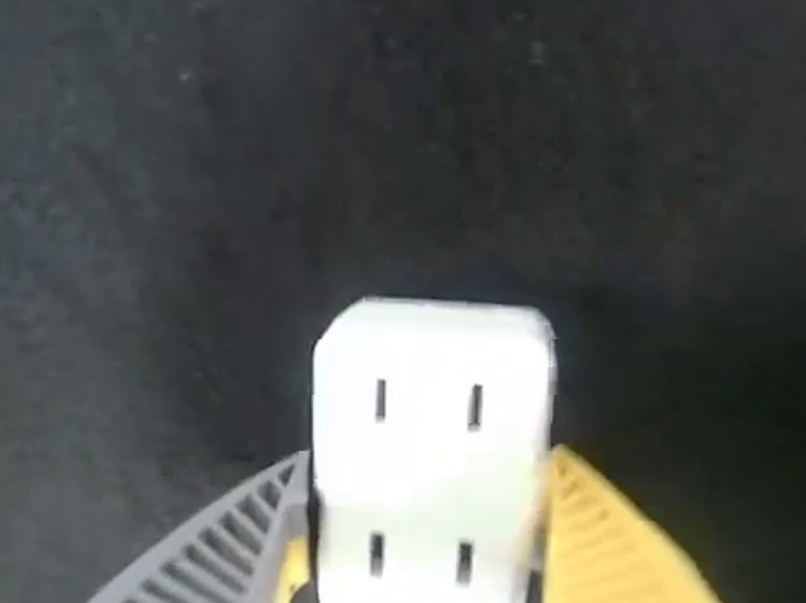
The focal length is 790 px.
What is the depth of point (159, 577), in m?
0.098
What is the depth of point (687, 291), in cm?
11.2
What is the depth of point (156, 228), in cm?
12.8
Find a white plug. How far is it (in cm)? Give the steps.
Pixel: (430, 392)
Endpoints: (316, 489), (540, 502)
Size in the image = sqrt((540 - 316)^2 + (502 - 489)^2) = 224 px
Real size: about 3.1 cm
Distance from the camera = focal length * real size / size in the image = 790 * 3.1 / 224 = 10.9 cm
